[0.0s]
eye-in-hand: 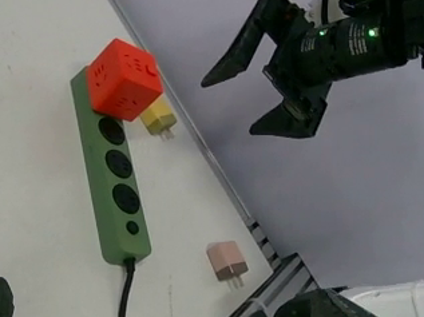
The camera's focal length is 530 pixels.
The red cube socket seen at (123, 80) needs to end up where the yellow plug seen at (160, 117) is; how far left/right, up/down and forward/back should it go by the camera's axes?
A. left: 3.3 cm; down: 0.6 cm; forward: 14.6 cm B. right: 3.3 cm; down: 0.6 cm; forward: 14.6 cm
B.
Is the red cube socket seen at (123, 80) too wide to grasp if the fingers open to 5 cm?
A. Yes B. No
A.
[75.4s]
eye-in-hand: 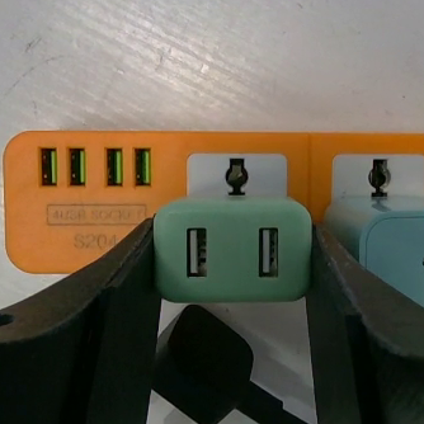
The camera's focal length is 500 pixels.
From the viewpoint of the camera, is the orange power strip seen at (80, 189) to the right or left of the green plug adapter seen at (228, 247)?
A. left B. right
A.
